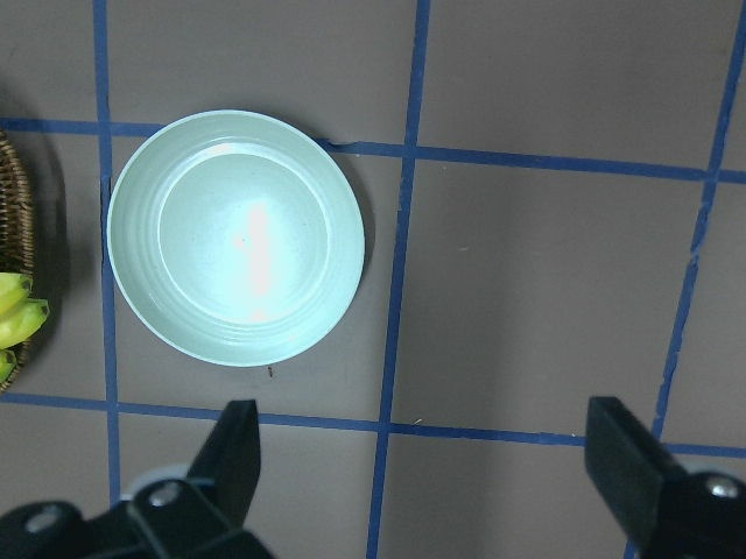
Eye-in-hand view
Lining up with the plate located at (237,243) — what's the left/right and up/down move for the gripper?
A: 135 millimetres to the left, 7 millimetres up
B: 135 millimetres to the right, 7 millimetres up
A: 135 millimetres to the left, 7 millimetres up
